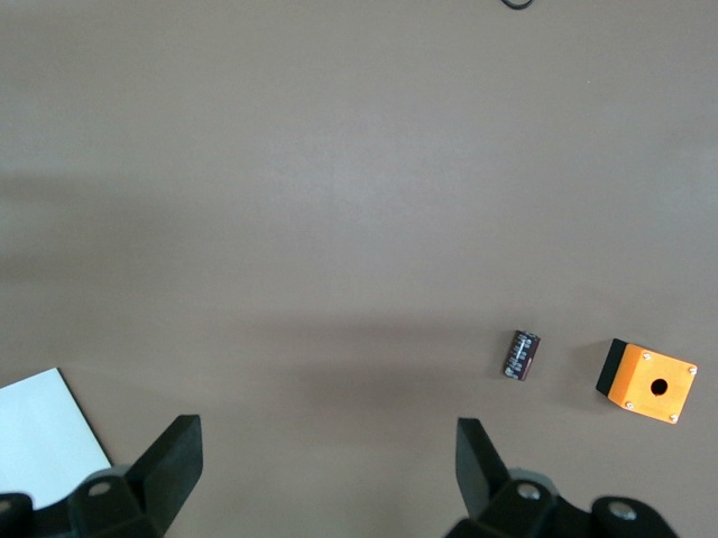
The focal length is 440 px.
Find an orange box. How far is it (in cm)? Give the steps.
Position in the image: (646, 381)
Endpoints: (635, 411), (655, 352)
Span in pixels = √((655 − 635)² + (411 − 352)²) = 62 px
Physical span ≈ 7.8 cm
Depth = focal length × physical span ÷ span in pixels = 440 × 7.8 ÷ 62 = 55.4 cm
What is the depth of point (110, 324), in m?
0.594
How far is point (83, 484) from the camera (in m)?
0.119
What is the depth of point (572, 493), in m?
0.605
